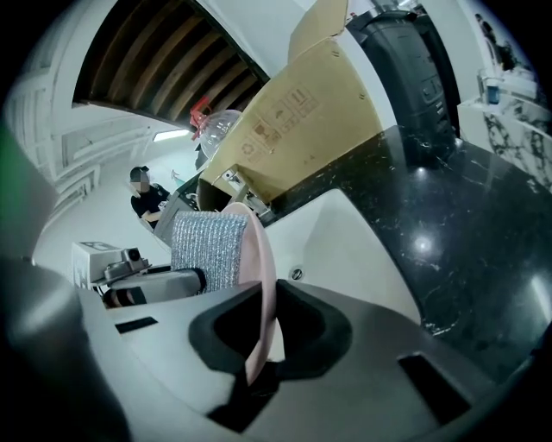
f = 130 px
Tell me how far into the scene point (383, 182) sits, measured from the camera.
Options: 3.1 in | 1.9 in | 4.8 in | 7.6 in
7.6 in
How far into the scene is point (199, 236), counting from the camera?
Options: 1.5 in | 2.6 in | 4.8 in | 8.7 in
4.8 in
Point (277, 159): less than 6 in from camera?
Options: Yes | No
No
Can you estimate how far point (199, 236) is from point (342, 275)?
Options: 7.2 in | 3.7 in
7.2 in
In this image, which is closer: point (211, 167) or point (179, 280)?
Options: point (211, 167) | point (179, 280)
point (179, 280)
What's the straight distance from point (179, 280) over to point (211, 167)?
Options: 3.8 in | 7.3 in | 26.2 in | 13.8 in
13.8 in
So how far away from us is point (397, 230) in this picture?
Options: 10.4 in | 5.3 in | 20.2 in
5.3 in
